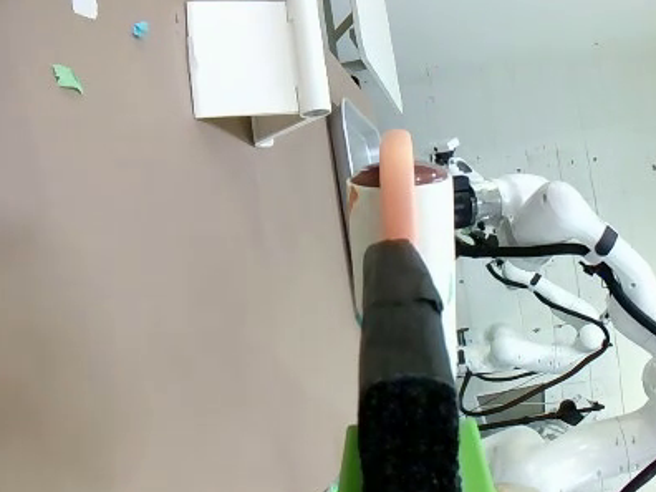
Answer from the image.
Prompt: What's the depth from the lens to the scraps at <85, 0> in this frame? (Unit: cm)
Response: approx. 32.9 centimeters

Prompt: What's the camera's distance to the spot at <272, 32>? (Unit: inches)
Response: approx. 19.2 inches

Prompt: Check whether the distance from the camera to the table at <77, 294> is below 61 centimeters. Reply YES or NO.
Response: YES

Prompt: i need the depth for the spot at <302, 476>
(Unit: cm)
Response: approx. 54.2 centimeters

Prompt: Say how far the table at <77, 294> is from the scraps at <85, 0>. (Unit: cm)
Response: approx. 17.8 centimeters

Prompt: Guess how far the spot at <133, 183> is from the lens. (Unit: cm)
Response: approx. 36.5 centimeters

